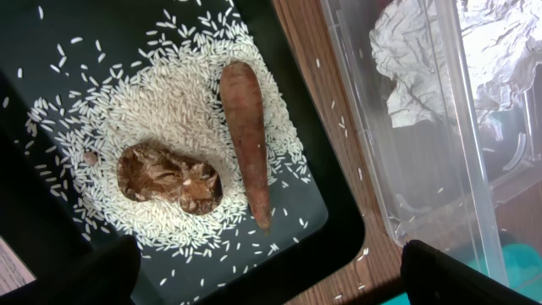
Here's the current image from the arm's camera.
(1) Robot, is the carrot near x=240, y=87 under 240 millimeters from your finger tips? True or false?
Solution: True
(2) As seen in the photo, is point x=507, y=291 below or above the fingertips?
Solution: Below
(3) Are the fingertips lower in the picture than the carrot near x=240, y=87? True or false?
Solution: True
